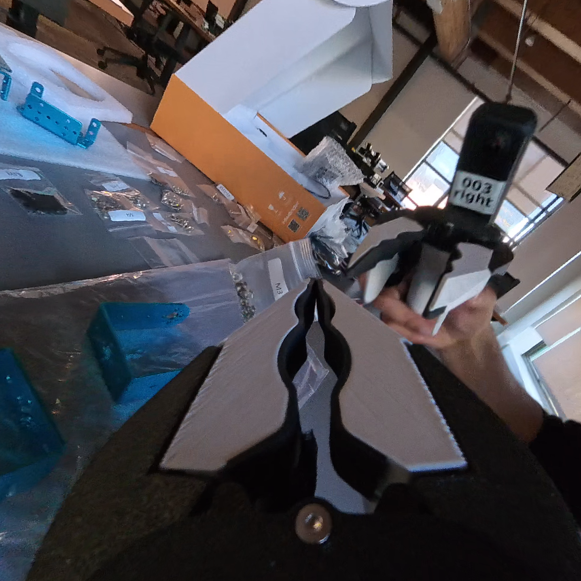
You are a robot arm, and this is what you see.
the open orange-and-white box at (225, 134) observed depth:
19.9 inches
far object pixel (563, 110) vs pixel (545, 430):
Pixel (563, 110)
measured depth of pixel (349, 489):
9.4 inches
